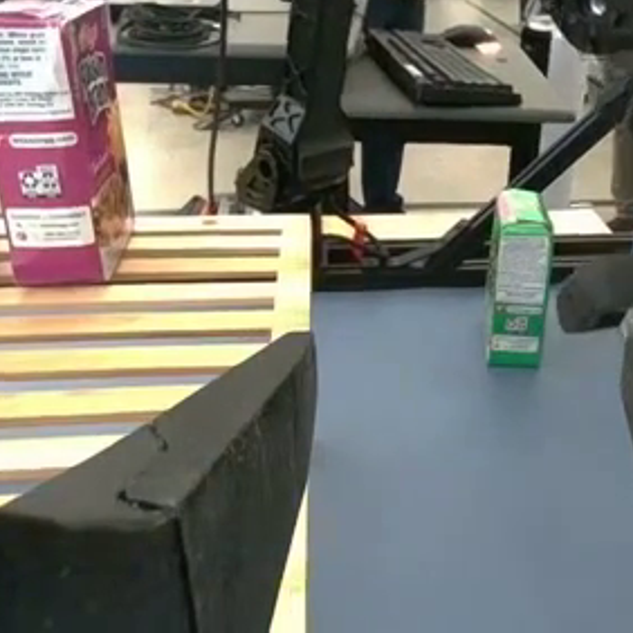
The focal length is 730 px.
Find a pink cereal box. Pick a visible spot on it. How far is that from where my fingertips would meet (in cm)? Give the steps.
Where the fingertips would meet: pixel (473, 363), depth ≈ 11.0 cm
Pink cereal box: pixel (37, 41), depth ≈ 29.0 cm
Ahead = object depth − fingertip depth = 29.0 − 11.0 = 18.0 cm
Right of the fingertips ≈ -15.8 cm
Down from the fingertips ≈ -9.7 cm
Distance = √(ahead² + right² + down²) = √(18.0² + (-15.8)² + (-9.7)²) = 25.8 cm
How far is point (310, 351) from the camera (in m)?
0.100
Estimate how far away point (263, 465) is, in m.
0.079
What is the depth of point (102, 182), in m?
0.332
